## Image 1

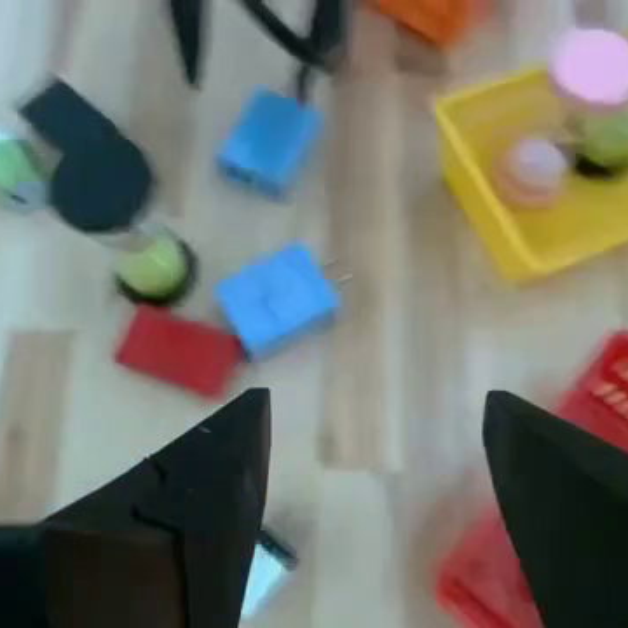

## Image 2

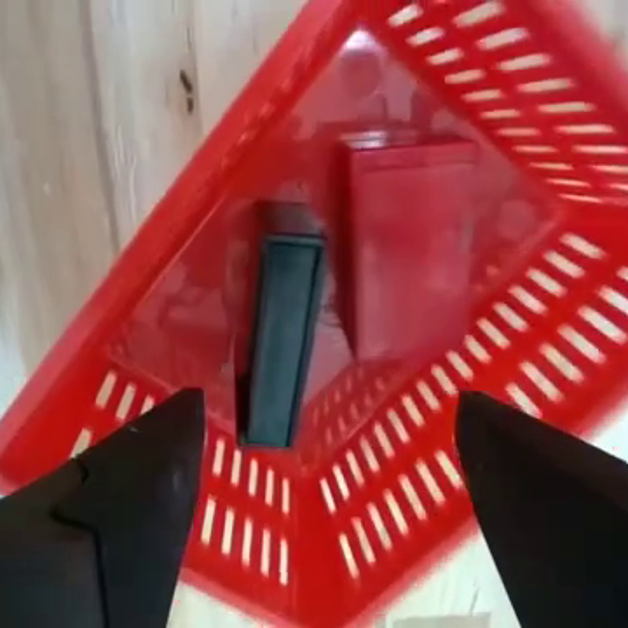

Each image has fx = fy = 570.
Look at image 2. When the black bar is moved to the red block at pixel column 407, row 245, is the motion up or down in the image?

Up

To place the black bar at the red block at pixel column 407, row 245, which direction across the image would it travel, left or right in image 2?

Right

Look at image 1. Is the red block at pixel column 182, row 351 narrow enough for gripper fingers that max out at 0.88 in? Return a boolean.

False

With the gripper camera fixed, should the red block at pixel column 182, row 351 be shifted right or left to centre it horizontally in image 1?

Right

